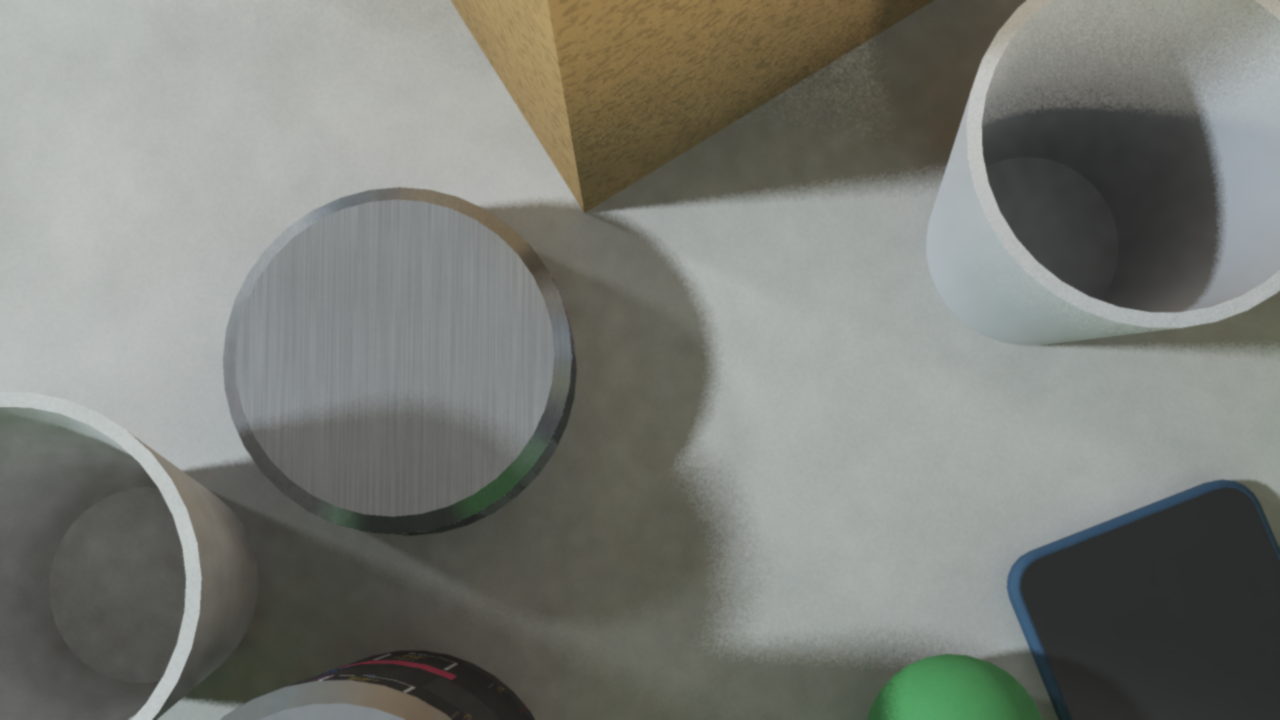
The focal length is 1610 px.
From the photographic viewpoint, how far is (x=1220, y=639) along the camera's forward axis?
40.5cm

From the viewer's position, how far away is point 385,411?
0.385 metres

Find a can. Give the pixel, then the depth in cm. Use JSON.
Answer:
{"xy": [400, 362], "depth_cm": 38.7}

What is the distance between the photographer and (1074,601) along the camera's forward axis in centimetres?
40.6

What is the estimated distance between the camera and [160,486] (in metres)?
0.321

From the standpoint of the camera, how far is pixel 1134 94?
37.5 centimetres

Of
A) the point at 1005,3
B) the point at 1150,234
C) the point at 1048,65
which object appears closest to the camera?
the point at 1048,65

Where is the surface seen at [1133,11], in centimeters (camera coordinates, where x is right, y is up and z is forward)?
(10.4, 7.3, 33.9)

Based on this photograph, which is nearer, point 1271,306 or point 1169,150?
point 1169,150

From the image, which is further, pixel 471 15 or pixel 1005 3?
pixel 1005 3

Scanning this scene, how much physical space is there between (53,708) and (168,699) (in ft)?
0.223

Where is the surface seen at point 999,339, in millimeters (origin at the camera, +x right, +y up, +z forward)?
(93, 5, 418)

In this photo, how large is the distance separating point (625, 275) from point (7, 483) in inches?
6.31

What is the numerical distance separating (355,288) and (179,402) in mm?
67

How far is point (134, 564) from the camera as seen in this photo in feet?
1.352

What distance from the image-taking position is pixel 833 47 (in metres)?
0.417

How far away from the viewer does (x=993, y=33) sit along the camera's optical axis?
433mm

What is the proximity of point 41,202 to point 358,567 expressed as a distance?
12.9cm
